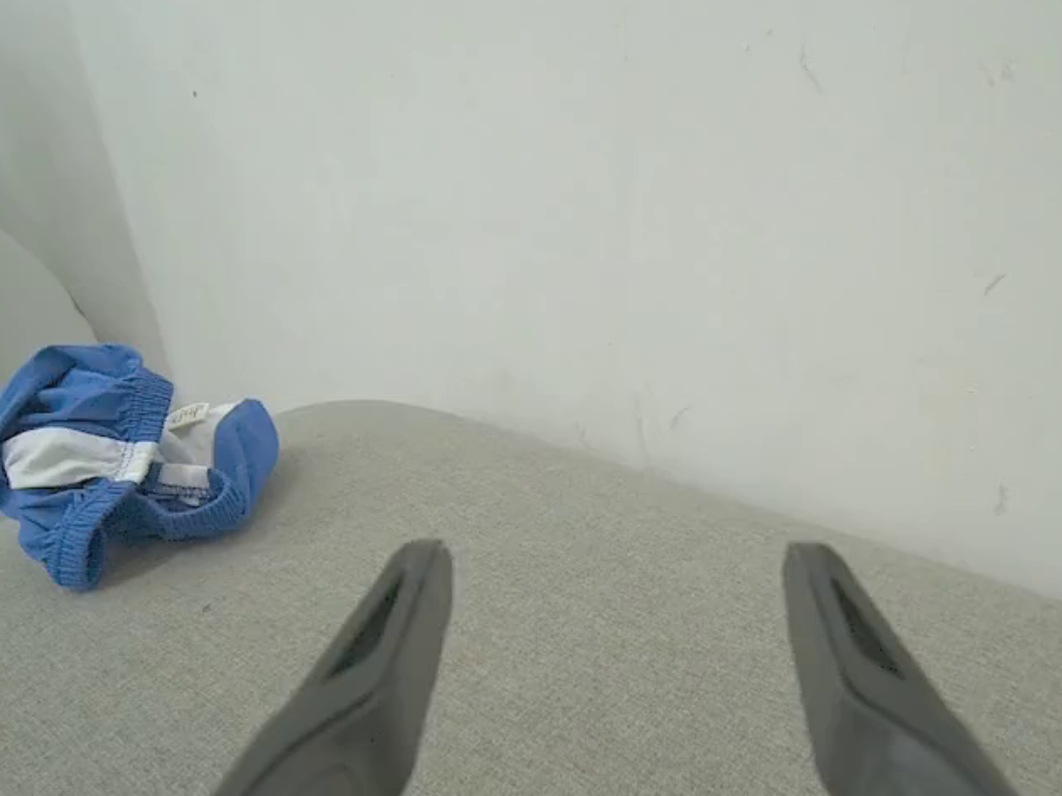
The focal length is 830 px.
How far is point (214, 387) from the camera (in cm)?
104.1
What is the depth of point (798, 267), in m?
0.510
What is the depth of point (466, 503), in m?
0.467
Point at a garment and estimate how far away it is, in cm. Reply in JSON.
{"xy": [107, 467], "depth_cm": 41.4}
